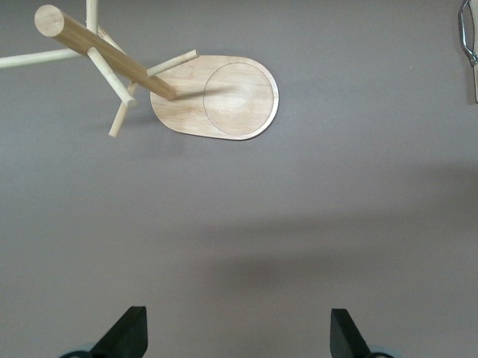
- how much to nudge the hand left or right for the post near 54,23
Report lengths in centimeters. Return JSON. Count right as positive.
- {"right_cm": -15.3}
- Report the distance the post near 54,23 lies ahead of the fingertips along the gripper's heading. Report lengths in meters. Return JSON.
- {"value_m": 0.098}
